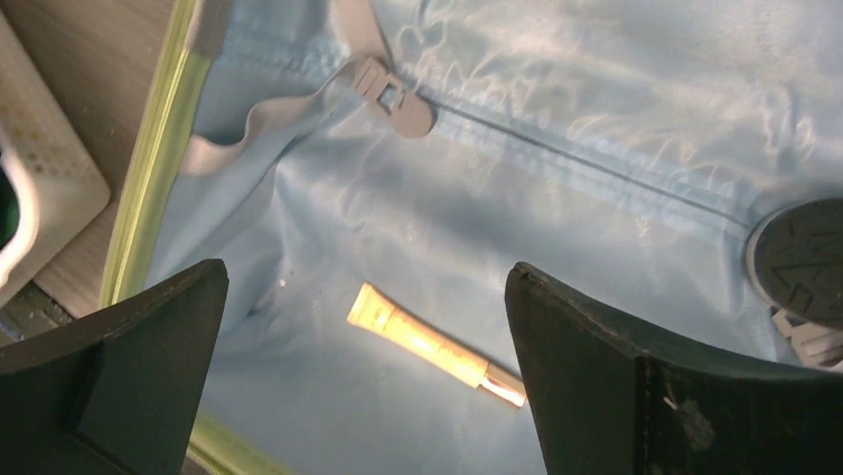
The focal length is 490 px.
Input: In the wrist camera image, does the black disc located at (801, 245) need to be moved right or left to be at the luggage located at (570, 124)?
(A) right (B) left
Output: B
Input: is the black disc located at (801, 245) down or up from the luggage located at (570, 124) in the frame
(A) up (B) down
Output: B
